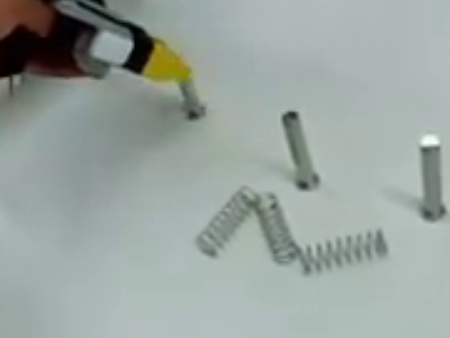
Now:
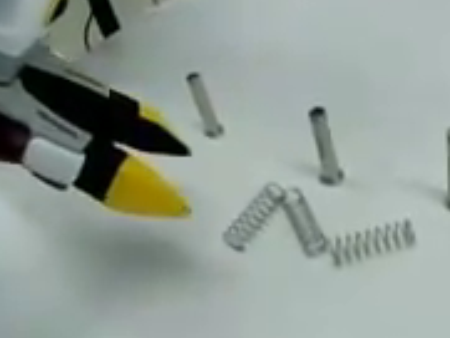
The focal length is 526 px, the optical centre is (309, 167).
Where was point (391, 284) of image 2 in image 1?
[365, 294]
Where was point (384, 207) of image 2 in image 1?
[356, 216]
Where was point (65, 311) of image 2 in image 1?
[45, 312]
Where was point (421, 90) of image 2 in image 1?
[407, 90]
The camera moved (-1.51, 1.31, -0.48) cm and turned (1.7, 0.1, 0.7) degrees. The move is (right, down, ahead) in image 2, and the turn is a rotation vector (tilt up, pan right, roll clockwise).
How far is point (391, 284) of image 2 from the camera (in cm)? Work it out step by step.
Same point in image 1: (365, 294)
Lens distortion: small
With the camera's turn undone = (365, 294) rotated by (-1.7, -0.1, -0.7) degrees = (366, 310)
Disparity in y = 310 - 284 = 26 px
Pixels from centre = 310 - 167 = 143 px
Depth = (focal length * move down - pixels from centre * move ahead) / disparity = (526 * 1.31 - 143 * (-0.48)) / 26 = (689.06 - (-68.64)) / 26 = 757.7 / 26 = 29.1 cm
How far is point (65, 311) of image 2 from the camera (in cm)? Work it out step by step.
Same point in image 1: (45, 312)
Lens distortion: too large to triangulate
Estimated depth ≈ 32.2 cm
